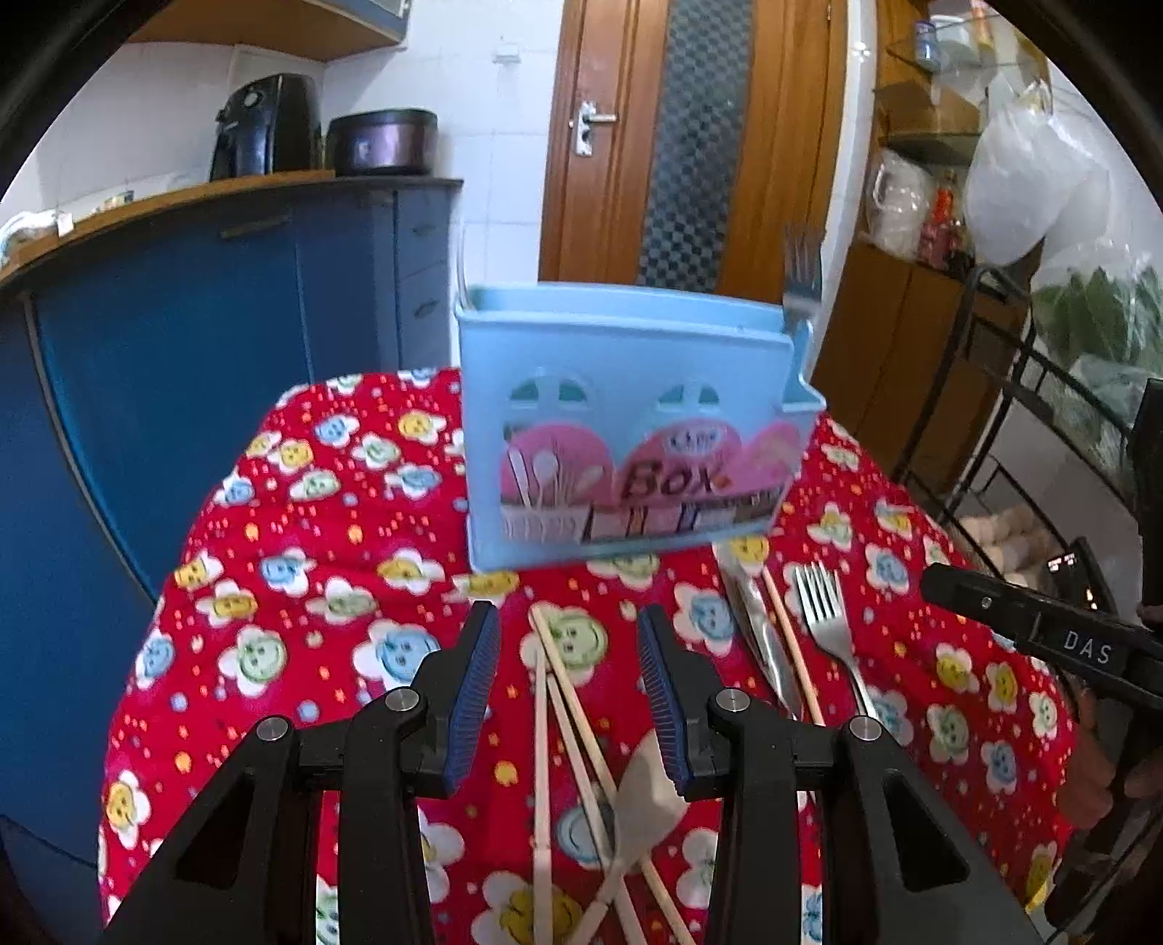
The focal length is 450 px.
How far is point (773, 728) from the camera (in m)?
0.066
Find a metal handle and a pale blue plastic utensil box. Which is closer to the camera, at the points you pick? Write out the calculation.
Metal handle: pixel (587, 113), depth ≈ 91.6 cm
Pale blue plastic utensil box: pixel (632, 421), depth ≈ 18.5 cm
Depths: 18.5 < 91.6
Closer to the camera: pale blue plastic utensil box
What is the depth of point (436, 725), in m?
0.070
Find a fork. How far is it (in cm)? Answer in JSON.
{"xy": [801, 240], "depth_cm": 20.3}
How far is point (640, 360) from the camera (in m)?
0.169
